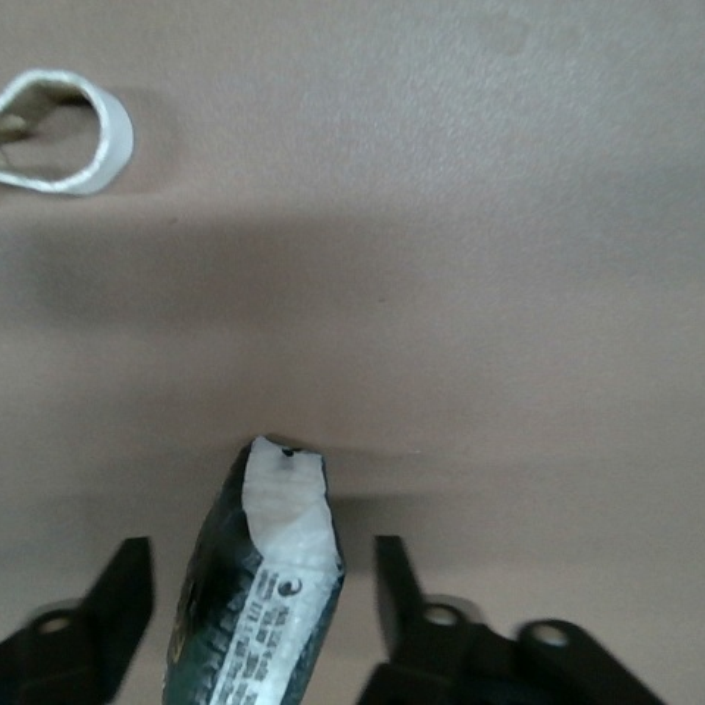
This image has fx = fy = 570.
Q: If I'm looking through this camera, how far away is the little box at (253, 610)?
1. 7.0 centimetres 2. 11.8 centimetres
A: 2.
